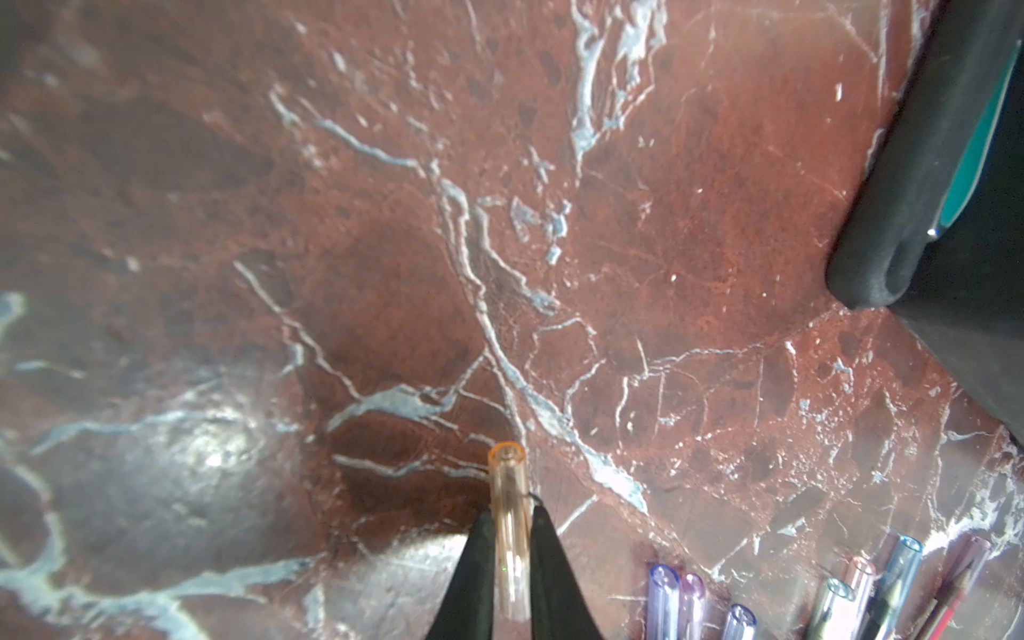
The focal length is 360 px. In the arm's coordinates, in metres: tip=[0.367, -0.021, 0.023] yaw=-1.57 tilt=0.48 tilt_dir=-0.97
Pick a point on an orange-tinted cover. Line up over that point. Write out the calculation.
Orange-tinted cover: pixel (508, 532)
Going straight down, the gripper lands at: (510, 519)
Error right in the image: about 0.000 m
Error up in the image: about -0.003 m
Image right, in the arm's axes = (cos(yaw), sin(yaw)) = (cos(-1.57), sin(-1.57)) = (0.001, -1.000)
Image up, in the arm's axes = (-sin(yaw), cos(yaw)) = (1.000, 0.001)
Move = error right * image right + error up * image up = 0.000 * (0.001, -1.000) + (-0.003) * (1.000, 0.001) = (-0.003, 0.000) m
New position = tip + move = (0.367, -0.021) + (-0.003, 0.000) = (0.364, -0.021) m
Length of the move = sqrt((-0.003)^2 + 0.000^2) = 0.003 m
Already lined up (within 0.02 m)? 0.003 < 0.02, so yes
